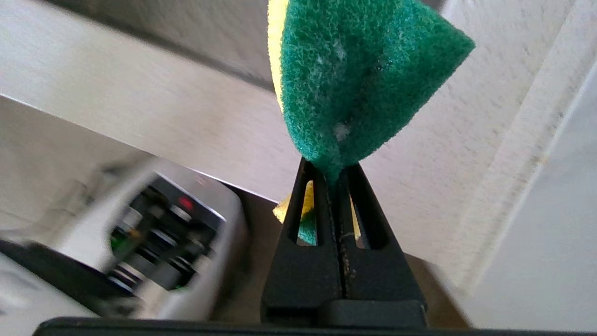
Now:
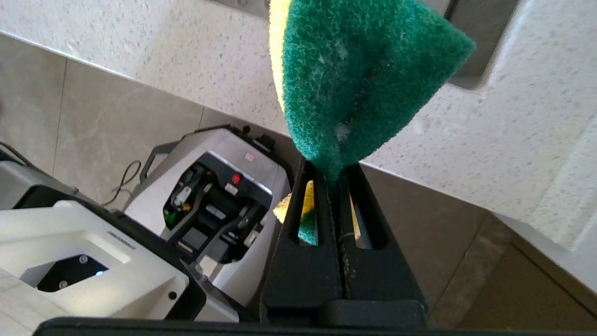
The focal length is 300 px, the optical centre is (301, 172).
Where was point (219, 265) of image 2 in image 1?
[165, 293]
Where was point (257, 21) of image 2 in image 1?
[170, 61]
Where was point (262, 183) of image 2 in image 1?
[214, 208]
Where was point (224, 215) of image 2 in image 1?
[174, 241]
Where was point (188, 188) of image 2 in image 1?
[138, 213]
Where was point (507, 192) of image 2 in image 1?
[417, 234]
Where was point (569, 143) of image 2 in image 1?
[469, 189]
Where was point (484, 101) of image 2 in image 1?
[391, 147]
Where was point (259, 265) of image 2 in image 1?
[212, 292]
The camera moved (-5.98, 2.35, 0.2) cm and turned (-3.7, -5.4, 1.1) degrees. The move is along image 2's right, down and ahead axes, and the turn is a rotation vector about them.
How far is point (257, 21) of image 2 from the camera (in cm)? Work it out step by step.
Match in image 1: (170, 61)
Lens distortion: small
With the camera's turn undone = (170, 61) rotated by (3.7, 5.4, -1.1) degrees = (197, 45)
Disparity in x = 197 - 257 = -60 px
Pixels from centre = 197 - 301 = -104 px
Depth = (focal length * move right - pixels from centre * move ahead) / disparity = (300 * (-5.98) - (-104) * 0.2) / (-60) = (-1794 - (-20.8)) / (-60) = -1773.2 / (-60) = 29.6 cm
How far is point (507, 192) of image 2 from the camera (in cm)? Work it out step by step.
Match in image 1: (417, 234)
Lens distortion: small
With the camera's turn undone = (417, 234) rotated by (3.7, 5.4, -1.1) degrees = (450, 214)
Disparity in x = 450 - 507 = -57 px
Pixels from centre = 450 - 301 = 149 px
Depth = (focal length * move right - pixels from centre * move ahead) / disparity = (300 * (-5.98) - 149 * 0.2) / (-57) = (-1794 - 29.8) / (-57) = -1823.8 / (-57) = 32.0 cm
